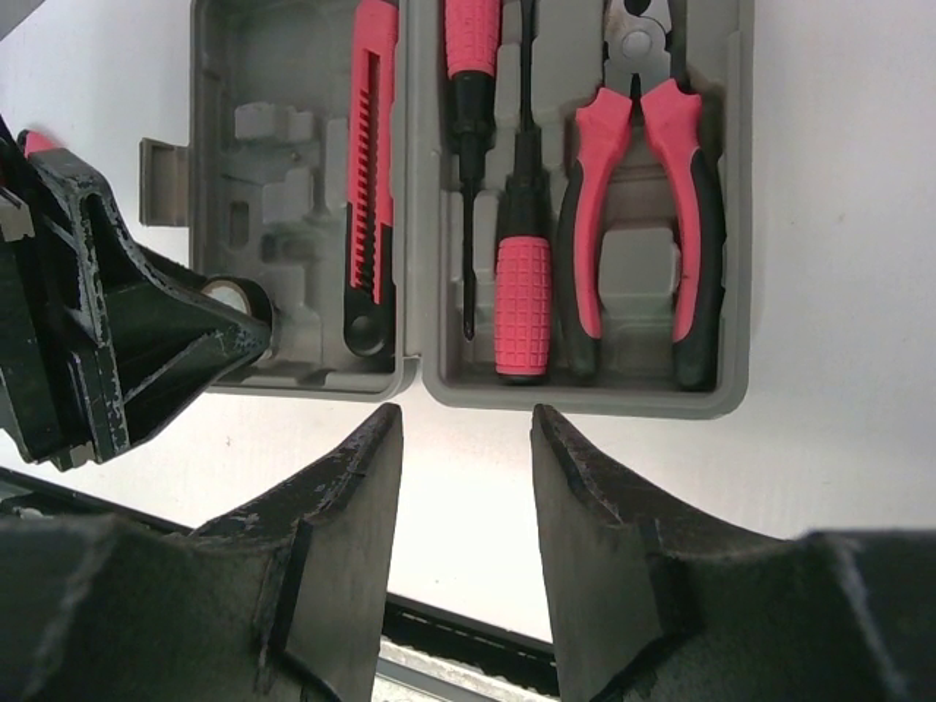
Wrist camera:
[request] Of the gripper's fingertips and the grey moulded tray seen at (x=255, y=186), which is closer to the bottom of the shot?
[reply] The gripper's fingertips are closer to the bottom edge than the grey moulded tray seen at (x=255, y=186).
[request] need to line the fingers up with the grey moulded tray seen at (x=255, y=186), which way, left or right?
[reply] left
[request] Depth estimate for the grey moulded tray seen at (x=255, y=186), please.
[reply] Estimated at 0.285 metres.
